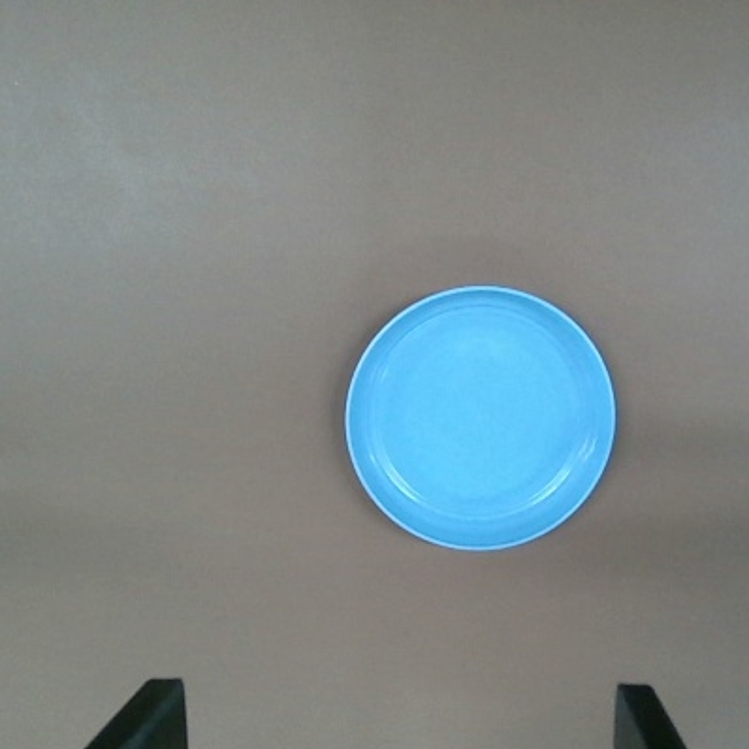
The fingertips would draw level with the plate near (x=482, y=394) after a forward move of 38.7cm.
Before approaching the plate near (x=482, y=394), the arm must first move 3.4cm right and 4.5cm up.
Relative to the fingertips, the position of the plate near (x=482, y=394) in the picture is higher.
